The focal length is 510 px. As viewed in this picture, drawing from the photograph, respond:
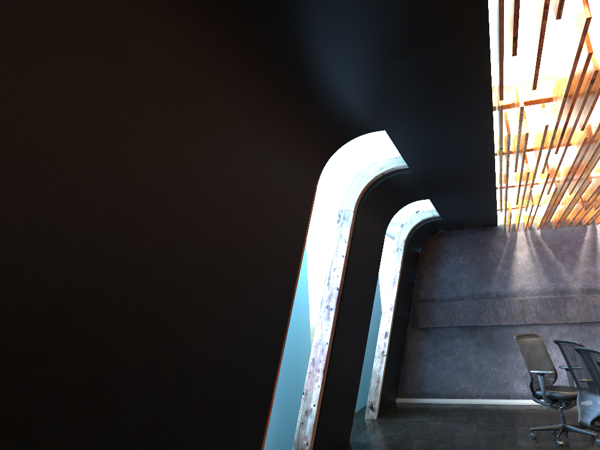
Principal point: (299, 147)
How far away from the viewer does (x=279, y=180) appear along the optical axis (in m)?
3.77

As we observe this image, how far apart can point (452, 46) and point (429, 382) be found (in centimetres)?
815

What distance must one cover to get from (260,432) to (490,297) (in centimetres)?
673

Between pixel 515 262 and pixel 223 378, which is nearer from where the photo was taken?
pixel 223 378

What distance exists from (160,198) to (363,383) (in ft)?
26.9

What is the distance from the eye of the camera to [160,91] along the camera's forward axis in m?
2.45

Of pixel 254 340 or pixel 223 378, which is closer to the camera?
pixel 223 378

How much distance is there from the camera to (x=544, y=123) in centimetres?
412

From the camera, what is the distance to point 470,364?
9274 mm

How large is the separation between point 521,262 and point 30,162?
368 inches

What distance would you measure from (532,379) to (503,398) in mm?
2917

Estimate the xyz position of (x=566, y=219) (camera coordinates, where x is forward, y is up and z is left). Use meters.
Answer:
(9.12, -1.27, -4.73)

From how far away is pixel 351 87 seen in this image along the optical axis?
3567mm

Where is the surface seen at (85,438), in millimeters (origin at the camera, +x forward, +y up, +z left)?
(2238, -1266, 935)

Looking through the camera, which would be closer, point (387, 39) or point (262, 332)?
point (387, 39)

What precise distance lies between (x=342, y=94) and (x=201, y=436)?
2391 mm

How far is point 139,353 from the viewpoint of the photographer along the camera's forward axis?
8.25 ft

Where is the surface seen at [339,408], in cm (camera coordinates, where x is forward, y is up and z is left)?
(596, -302, -46)

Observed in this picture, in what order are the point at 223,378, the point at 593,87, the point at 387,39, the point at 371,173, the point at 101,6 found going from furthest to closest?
1. the point at 371,173
2. the point at 593,87
3. the point at 223,378
4. the point at 387,39
5. the point at 101,6

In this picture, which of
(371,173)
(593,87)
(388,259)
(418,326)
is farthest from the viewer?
(388,259)

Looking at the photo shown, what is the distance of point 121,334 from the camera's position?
2381mm

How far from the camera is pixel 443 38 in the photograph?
2.99 m

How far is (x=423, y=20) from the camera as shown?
9.17 ft
